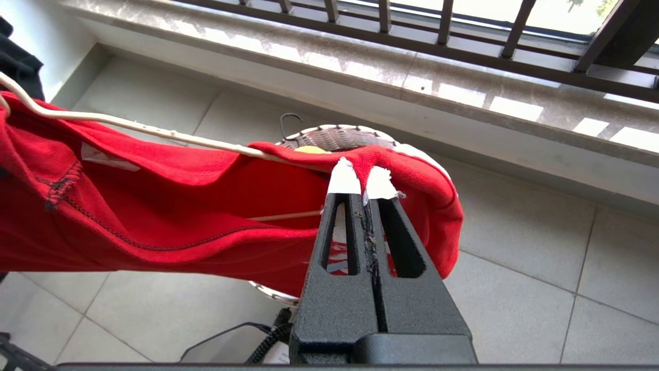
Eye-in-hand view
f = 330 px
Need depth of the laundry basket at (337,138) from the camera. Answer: 698mm
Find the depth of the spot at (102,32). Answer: 1225mm
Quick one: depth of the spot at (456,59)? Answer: 703mm
